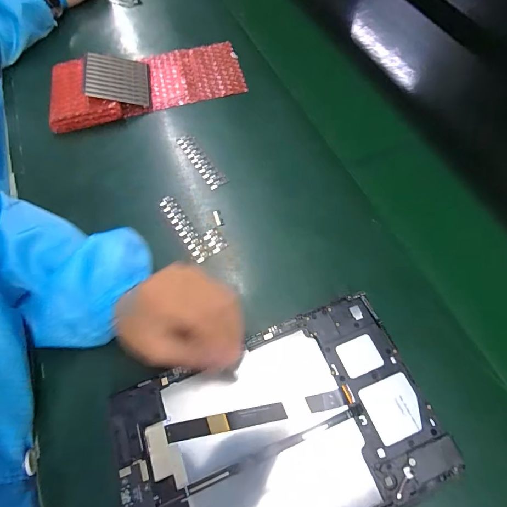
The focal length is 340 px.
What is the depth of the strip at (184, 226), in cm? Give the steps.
Endpoints: (163, 197), (203, 261)
Physical size ≈ 8.4 cm
Size in the image = √((203 - 163)² + (261 - 197)²) = 75 px
Depth = focal length · physical size / size in the image = 340 · 8.4 / 75 = 38.1 cm
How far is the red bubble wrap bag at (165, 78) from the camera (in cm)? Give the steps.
Endpoints: (50, 101), (238, 57)
Physical size ≈ 28.3 cm
Size in the image = √((238 - 50)² + (101 - 57)²) = 193 px
Depth = focal length · physical size / size in the image = 340 · 28.3 / 193 = 49.9 cm
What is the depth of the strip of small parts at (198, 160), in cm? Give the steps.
Endpoints: (181, 136), (220, 186)
Physical size ≈ 8.1 cm
Size in the image = √((220 - 181)² + (186 - 136)²) = 63 px
Depth = focal length · physical size / size in the image = 340 · 8.1 / 63 = 43.7 cm
